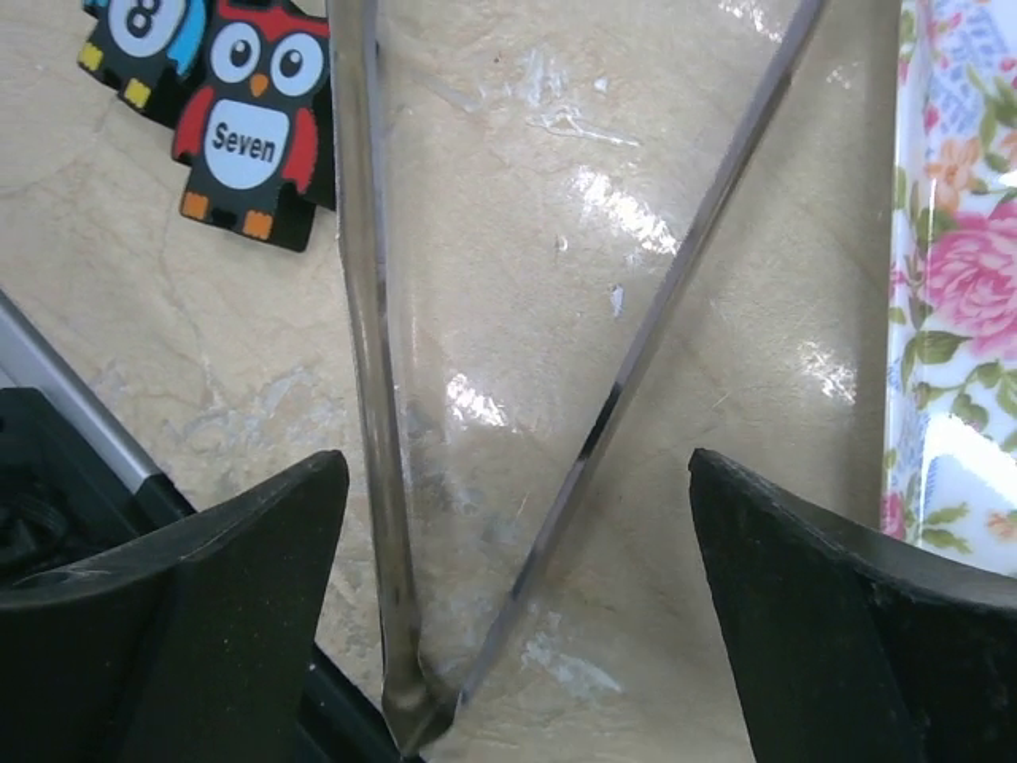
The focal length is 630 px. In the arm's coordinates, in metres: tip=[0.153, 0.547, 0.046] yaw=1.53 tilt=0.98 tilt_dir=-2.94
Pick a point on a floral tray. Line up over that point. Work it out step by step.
Floral tray: pixel (954, 286)
Spot straight below the gripper: (547, 461)
Error right in the image ≈ 0.097 m
Error up in the image ≈ 0.041 m
Image right, in the arm's axes = (cos(yaw), sin(yaw)) = (cos(1.53), sin(1.53)) = (0.041, 0.999)
Image up, in the arm's axes = (-sin(yaw), cos(yaw)) = (-0.999, 0.041)
Move = error right × image right + error up × image up = 0.097 × (0.041, 0.999) + 0.041 × (-0.999, 0.041) = (-0.037, 0.099) m
Goal = tip + move = (0.153, 0.547) + (-0.037, 0.099) = (0.116, 0.646) m
Distance to move = √((-0.037)² + 0.099²) = 0.106 m
Lined up to begin with (within 0.02 m)? 0.106 ≥ 0.02, so no
